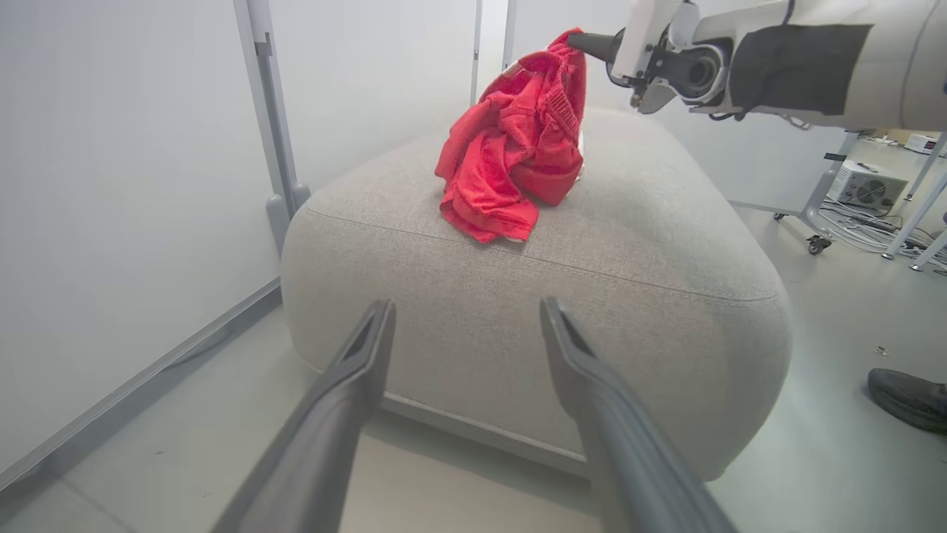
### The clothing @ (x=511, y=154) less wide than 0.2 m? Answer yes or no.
yes

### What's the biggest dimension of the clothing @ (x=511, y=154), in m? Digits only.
0.199

